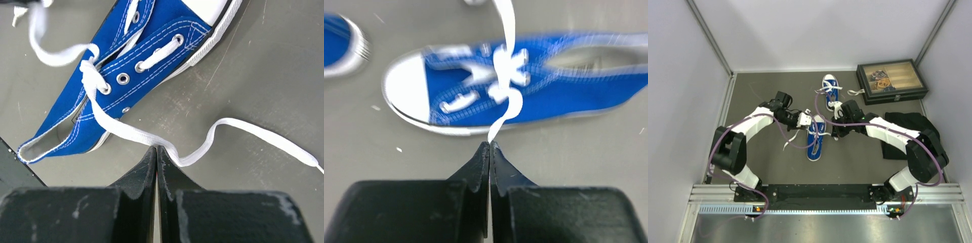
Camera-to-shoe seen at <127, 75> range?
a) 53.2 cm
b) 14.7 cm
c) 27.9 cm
b

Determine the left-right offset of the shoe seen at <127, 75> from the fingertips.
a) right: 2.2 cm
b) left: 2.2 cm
b

